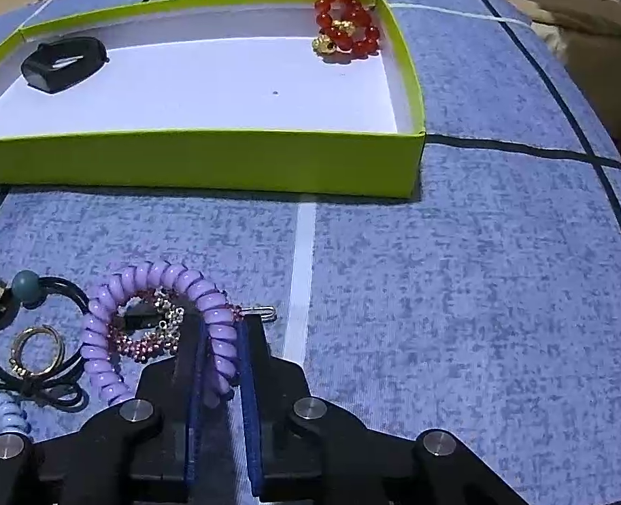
Point x=255, y=213 — depth? Answer in cm. A rough figure will do. Use a full sentence. -> Looking through the camera, point x=255, y=213 is about 17 cm away.
am i right that point x=260, y=143 is further from camera than point x=245, y=348 -> Yes
Seen from the camera, which is farther off, point x=544, y=367 or point x=91, y=30? Use a full sentence. -> Between point x=544, y=367 and point x=91, y=30, the one lying at greater depth is point x=91, y=30.
Depth estimate for point x=294, y=220, please. Answer in cm. A rough figure will do. Use a full sentence. -> Point x=294, y=220 sits 16 cm from the camera.
please estimate depth for point x=15, y=387
Answer in cm. A rough figure will do. Use a full sentence. -> Point x=15, y=387 appears at a camera distance of 11 cm.
need distance point x=260, y=143 to point x=91, y=30
Answer in cm. A rough figure will do. Use a full sentence. -> The real-world distance between point x=260, y=143 and point x=91, y=30 is approximately 21 cm.
need distance point x=15, y=387 to point x=294, y=220
Answer in cm. A rough figure will do. Use a full sentence. -> The distance separating point x=15, y=387 and point x=294, y=220 is roughly 12 cm.
need distance point x=544, y=367 to point x=245, y=348
Answer in cm. A rough figure will do. Use a full sentence. -> A string stretched from point x=544, y=367 to point x=245, y=348 would measure 10 cm.
